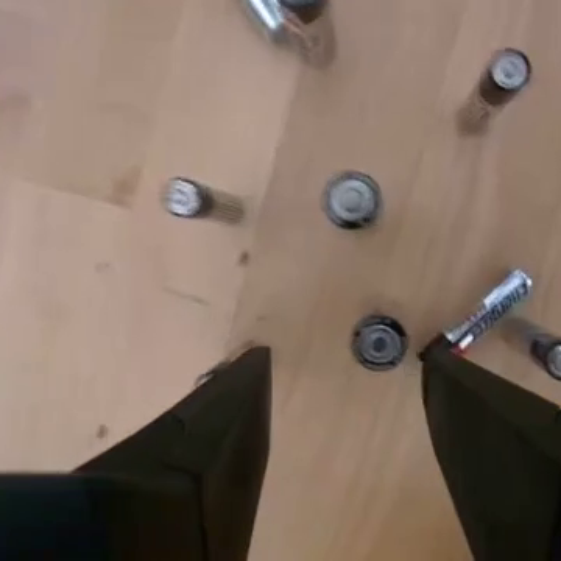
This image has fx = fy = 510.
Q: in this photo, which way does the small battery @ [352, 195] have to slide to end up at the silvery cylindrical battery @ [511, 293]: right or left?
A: right
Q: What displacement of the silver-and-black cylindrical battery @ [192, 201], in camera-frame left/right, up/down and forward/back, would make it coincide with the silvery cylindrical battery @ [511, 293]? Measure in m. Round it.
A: 0.09 m to the right, then 0.02 m down, then 0.03 m forward
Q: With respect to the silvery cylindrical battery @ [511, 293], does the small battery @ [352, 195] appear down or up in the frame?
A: up
